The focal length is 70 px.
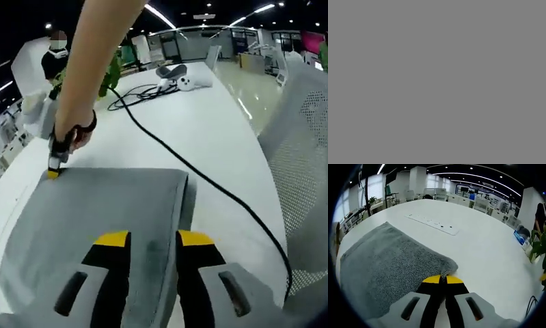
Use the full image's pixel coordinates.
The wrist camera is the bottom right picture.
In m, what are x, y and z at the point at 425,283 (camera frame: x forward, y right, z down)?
(0.080, -0.020, 0.050)

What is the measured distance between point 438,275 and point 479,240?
0.647ft

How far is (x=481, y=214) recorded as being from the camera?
523 millimetres

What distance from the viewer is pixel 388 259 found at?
0.13m

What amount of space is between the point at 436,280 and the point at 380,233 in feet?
0.83

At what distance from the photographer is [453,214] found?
0.40m

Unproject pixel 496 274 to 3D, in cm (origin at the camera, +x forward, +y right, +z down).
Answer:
(12.8, 13.7, 7.6)

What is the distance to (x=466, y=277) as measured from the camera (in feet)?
0.41

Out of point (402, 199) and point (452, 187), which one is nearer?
point (402, 199)

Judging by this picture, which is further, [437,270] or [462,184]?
[462,184]

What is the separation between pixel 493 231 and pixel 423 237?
351 mm

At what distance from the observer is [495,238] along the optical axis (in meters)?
0.26

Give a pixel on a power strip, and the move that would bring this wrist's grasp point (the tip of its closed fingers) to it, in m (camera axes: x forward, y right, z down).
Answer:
(431, 224), offset (0.146, -0.046, -0.131)

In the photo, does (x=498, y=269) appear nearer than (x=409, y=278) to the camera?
No

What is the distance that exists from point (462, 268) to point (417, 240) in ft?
0.45

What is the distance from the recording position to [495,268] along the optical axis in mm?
141

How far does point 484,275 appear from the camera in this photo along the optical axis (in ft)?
0.42

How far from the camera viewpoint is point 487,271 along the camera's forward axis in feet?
0.45
